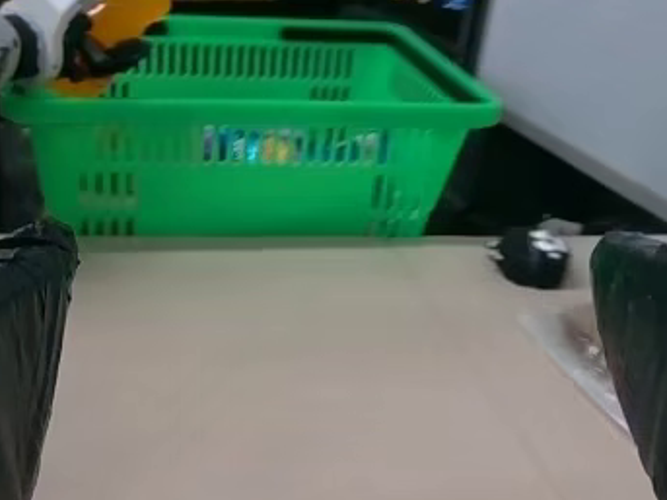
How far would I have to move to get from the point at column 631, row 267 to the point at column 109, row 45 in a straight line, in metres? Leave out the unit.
0.545
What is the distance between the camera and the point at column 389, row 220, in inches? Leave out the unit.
26.9
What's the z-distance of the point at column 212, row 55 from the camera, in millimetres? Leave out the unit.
812
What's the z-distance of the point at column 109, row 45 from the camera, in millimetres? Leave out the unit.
573
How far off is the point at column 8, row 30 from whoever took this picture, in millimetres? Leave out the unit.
491
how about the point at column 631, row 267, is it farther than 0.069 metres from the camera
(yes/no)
Yes.
